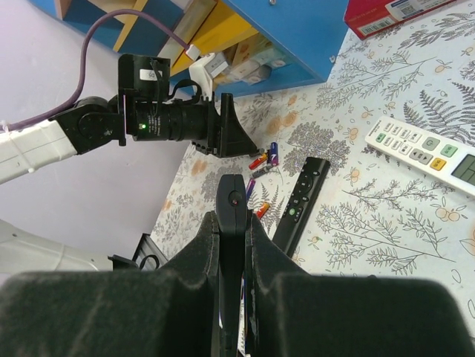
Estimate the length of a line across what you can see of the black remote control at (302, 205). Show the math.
Real size ≈ 3.3 cm
Endpoints: (289, 200), (311, 209)
Apparent size = √((311 - 289)² + (209 - 200)²) = 24 px
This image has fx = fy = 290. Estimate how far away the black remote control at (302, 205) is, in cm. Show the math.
Depth = focal length × real size / apparent size = 290 × 3.3 / 24 = 39.9 cm
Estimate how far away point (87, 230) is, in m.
0.775
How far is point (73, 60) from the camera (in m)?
0.706
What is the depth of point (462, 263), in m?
0.232
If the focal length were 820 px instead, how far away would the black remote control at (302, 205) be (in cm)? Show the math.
Depth = focal length × real size / apparent size = 820 × 3.3 / 24 = 112.8 cm
